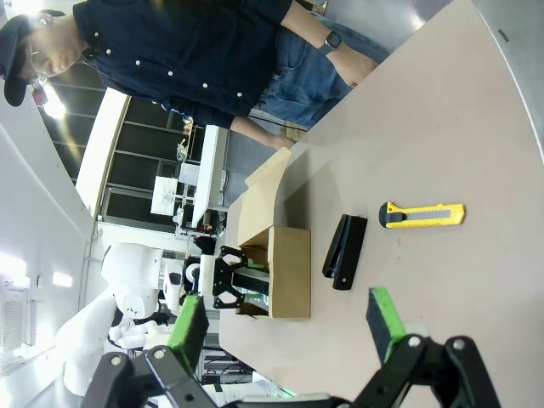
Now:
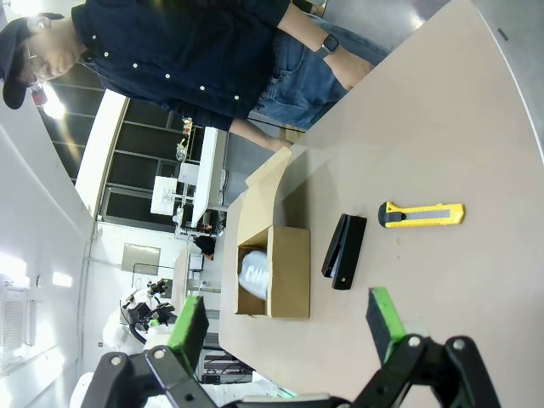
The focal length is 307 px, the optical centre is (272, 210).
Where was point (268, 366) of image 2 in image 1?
[268, 367]
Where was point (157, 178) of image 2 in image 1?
[157, 178]
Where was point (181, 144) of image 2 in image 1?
[181, 144]
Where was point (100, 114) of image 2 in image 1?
[100, 114]
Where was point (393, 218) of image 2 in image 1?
[393, 218]
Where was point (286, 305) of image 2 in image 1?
[286, 306]
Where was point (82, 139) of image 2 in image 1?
[82, 140]
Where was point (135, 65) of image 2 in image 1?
[138, 63]
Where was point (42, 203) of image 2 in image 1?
[43, 203]
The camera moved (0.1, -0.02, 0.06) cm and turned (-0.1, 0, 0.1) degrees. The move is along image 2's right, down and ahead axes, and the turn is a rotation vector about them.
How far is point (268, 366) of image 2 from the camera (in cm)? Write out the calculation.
Match in image 1: (268, 367)
Lens distortion: too large to triangulate
Depth by eye ≈ 71.9 cm
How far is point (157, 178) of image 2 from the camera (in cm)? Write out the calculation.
Match in image 1: (157, 178)
Lens distortion: small
Without the rotation = (157, 178) rotated by (0.1, 0, -0.1) degrees = (157, 178)
Parallax in x = 157 − 157 = 0 px, too small to triangulate
Depth by eye ≈ 474.0 cm
